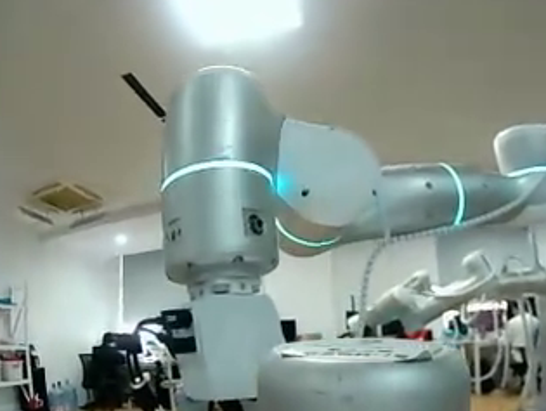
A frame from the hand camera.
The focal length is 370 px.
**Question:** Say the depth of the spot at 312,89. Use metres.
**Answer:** 2.567 m

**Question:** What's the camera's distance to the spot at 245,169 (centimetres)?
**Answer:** 28.9 cm

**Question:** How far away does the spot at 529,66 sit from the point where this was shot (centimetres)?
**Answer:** 198.6 cm

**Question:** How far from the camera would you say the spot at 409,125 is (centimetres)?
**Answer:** 296.5 cm

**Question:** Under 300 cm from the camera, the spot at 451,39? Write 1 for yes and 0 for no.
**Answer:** 1

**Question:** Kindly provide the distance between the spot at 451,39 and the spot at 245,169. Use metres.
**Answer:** 2.218 m

